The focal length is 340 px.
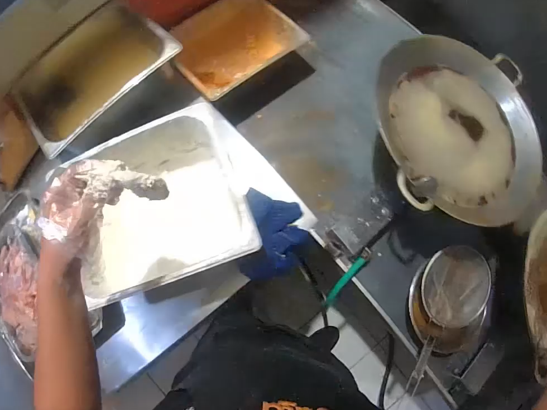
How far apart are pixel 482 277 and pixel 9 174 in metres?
1.217

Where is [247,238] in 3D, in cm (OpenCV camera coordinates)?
(-4.0, 5.1, 51.6)

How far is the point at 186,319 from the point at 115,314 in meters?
0.148

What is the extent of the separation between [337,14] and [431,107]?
0.496 metres

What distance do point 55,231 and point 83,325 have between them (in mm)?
138

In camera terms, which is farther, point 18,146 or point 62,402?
point 18,146

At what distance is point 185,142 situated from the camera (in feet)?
2.033

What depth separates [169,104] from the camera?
2.183 ft

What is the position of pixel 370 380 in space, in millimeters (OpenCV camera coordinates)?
(461, 778, 1358)

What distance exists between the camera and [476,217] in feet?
2.245

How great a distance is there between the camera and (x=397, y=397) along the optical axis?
4.331 ft

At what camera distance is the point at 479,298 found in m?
0.764

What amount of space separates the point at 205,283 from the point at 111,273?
185mm

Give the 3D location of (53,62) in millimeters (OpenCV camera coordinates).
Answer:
(-497, -353, 626)

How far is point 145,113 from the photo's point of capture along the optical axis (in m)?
0.643

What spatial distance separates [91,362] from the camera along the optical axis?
0.360m

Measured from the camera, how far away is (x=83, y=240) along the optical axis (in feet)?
1.033

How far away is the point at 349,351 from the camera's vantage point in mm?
1374

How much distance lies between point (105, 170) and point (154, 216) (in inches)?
12.88
